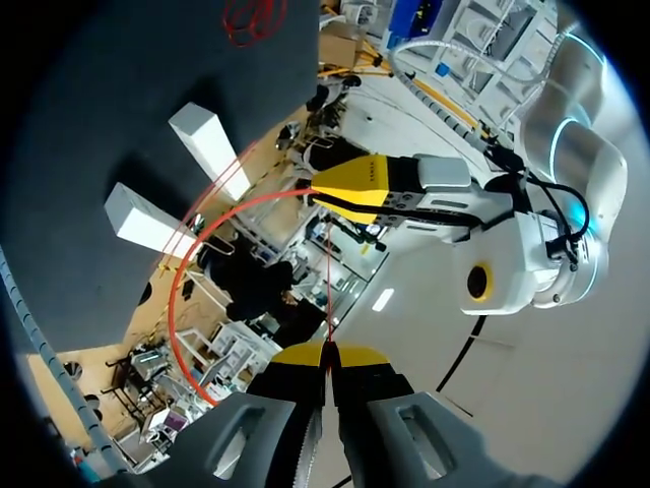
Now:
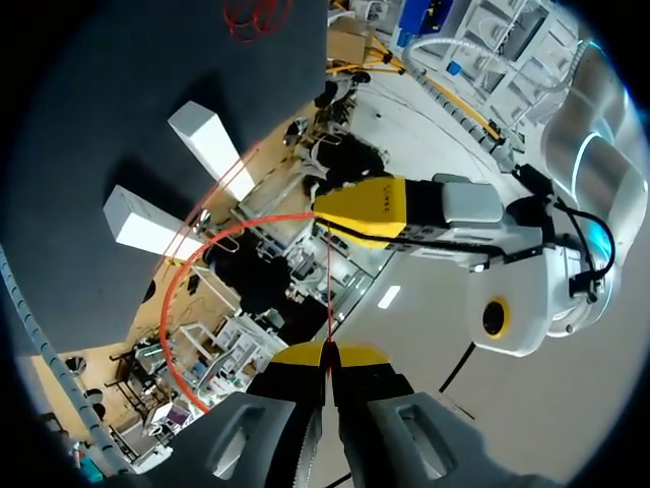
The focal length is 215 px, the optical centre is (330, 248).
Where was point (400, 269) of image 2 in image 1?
[393, 272]
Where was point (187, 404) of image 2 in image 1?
[184, 410]
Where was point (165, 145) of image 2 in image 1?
[165, 145]
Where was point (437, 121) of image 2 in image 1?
[426, 122]
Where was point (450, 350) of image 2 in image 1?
[446, 348]
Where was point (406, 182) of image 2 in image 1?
[387, 158]
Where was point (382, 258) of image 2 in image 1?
[375, 262]
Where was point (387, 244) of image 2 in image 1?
[375, 216]
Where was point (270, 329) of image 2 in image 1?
[265, 335]
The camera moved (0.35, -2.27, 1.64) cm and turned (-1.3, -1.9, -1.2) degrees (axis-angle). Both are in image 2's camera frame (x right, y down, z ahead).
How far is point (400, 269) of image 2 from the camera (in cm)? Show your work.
In image 1: (393, 272)
Lens distortion: small
Without the rotation = (393, 272) rotated by (1.3, 1.9, 1.2) degrees = (400, 269)
Disparity in x = 400 - 400 = 0 px, too small to triangulate
Depth by eye ≈ 546.6 cm
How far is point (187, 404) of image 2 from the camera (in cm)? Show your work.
In image 1: (184, 410)
Lens distortion: too large to triangulate
Depth by eye ≈ 178.9 cm
